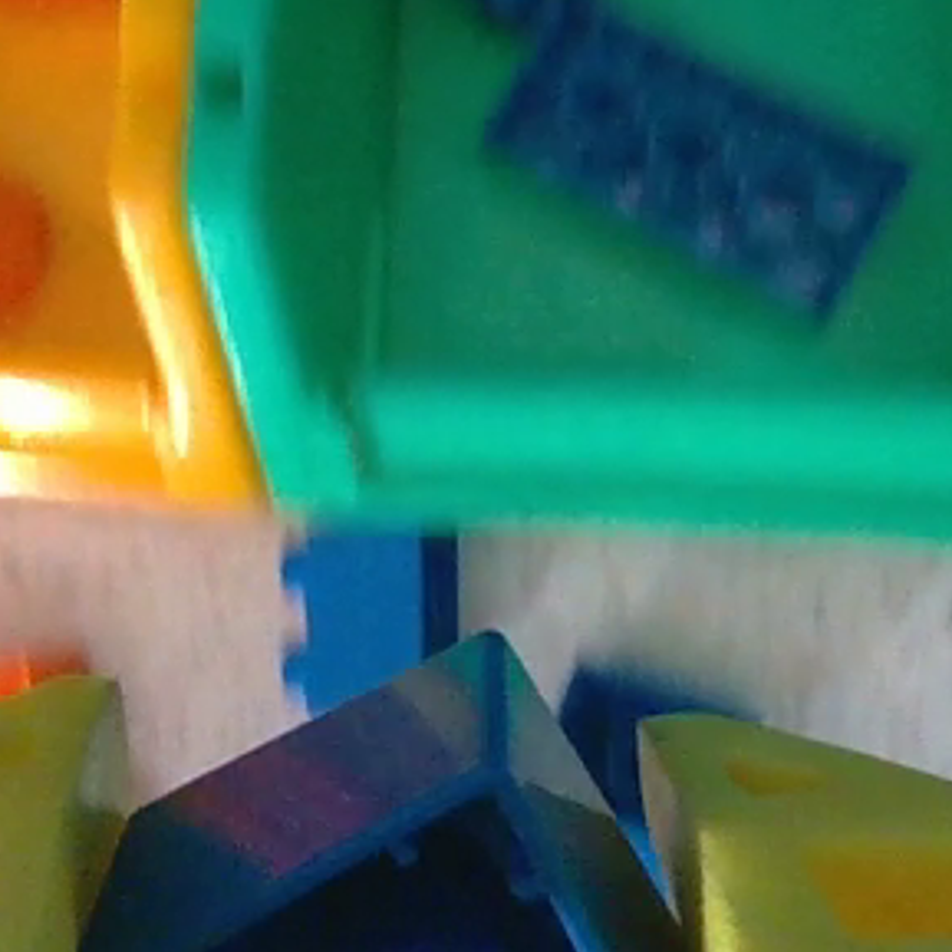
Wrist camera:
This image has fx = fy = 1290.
A crop window starts centred on the image; to bring it closer to the blue brick near [742, 182], should it slide left or right?
1) left
2) right
2
A card covers exactly one half of the image, right or left. Which half must it be if the blue brick near [742, 182] is showing?
1) left
2) right
1
